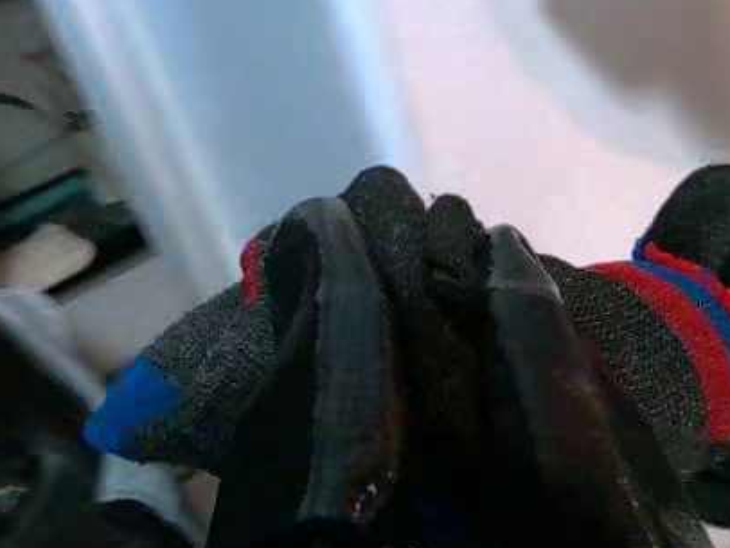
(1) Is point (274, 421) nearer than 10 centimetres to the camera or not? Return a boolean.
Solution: true
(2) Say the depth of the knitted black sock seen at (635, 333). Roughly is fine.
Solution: 10 centimetres
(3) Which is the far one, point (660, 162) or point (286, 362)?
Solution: point (660, 162)
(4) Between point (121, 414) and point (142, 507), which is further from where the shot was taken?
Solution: point (142, 507)
